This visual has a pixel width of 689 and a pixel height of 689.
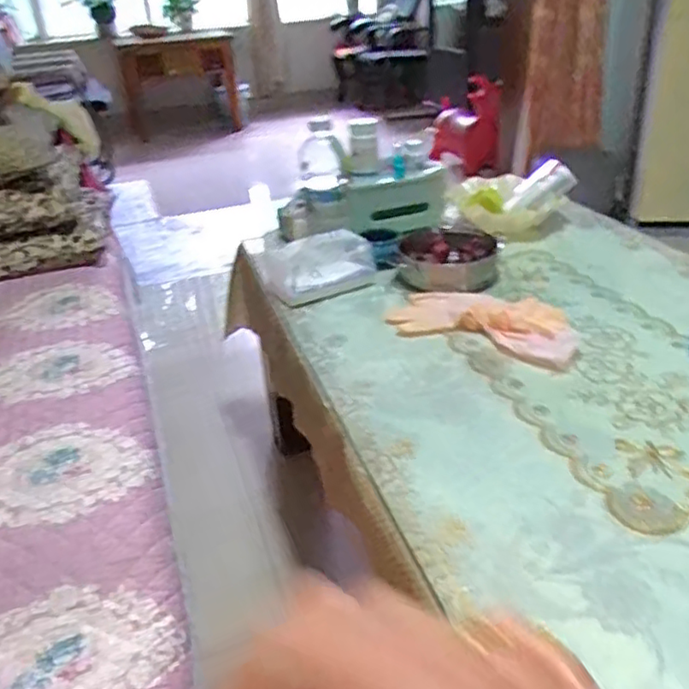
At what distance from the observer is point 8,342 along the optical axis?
1.188 meters

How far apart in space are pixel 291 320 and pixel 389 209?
37.4 centimetres

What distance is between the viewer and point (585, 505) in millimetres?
632

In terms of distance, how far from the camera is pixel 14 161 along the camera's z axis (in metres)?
1.434

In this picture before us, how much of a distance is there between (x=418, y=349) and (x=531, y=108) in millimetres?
2092

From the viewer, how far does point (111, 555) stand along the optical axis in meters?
0.741

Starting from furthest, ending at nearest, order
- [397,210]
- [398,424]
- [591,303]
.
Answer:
[397,210]
[591,303]
[398,424]

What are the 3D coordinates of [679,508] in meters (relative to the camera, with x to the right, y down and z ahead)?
(0.315, 0.154, 0.619)

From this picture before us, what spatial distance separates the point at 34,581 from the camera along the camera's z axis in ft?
2.317

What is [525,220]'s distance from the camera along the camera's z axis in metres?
1.260

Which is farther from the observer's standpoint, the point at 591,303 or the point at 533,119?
the point at 533,119

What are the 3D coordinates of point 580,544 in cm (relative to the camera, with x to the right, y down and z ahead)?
(21.1, 17.8, 58.6)

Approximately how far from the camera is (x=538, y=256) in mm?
1167

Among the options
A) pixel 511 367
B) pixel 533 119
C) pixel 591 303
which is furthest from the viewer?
pixel 533 119

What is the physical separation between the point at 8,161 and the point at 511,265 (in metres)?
1.091

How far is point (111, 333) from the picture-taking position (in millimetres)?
1241

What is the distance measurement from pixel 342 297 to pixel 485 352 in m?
0.288

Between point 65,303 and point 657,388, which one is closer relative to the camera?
point 657,388

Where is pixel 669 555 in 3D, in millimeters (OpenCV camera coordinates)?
(279, 181, 565)

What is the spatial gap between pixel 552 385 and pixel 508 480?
0.612ft

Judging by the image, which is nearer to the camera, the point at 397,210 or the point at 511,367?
the point at 511,367

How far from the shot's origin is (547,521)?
2.010 feet

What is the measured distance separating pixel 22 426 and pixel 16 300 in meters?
0.472
